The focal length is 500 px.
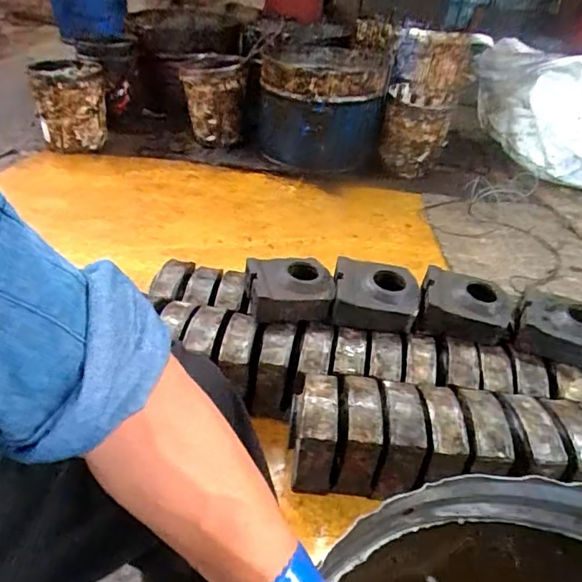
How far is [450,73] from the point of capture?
94.15 inches

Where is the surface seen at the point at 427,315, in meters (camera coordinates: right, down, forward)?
(0.302, 0.054, 1.110)

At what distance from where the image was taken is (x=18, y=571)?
40.2cm

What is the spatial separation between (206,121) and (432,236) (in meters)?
1.29

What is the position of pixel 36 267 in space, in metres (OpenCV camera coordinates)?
(-0.137, -0.013, 0.271)

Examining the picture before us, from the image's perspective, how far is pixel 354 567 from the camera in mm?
537

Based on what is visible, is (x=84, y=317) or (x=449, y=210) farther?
(x=449, y=210)

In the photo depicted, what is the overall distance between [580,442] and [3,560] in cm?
92.0

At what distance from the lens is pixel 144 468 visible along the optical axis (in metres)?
0.33

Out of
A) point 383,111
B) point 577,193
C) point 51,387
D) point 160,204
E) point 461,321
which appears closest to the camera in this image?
point 51,387

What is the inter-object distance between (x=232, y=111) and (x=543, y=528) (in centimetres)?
226.2

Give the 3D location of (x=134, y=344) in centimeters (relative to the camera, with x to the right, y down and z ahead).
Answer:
(-9.8, 3.3, 31.5)

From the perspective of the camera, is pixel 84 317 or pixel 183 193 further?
pixel 183 193

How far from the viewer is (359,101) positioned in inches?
84.02

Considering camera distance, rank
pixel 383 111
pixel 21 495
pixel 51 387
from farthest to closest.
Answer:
pixel 383 111, pixel 21 495, pixel 51 387

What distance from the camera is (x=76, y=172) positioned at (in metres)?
2.48

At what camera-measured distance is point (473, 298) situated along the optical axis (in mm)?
1108

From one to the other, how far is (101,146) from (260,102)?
84.5cm

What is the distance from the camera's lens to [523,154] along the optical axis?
257.1 cm

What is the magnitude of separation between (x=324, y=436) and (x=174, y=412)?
0.58m

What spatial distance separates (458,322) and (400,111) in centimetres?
139.2

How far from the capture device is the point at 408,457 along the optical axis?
898mm

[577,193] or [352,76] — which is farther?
[577,193]
